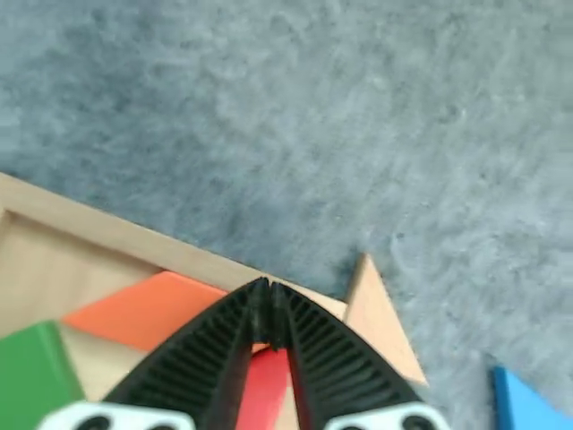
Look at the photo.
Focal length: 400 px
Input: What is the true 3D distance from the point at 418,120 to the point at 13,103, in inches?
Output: ~5.6 inches.
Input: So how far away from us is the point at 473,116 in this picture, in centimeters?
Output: ~15.6 centimeters.
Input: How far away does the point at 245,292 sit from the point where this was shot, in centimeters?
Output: ~11.4 centimeters.
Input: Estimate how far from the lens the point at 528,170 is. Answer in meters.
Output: ~0.156 meters.
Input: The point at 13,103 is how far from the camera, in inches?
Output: ~5.4 inches.
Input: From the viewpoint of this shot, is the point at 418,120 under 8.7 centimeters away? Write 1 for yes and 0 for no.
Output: 0
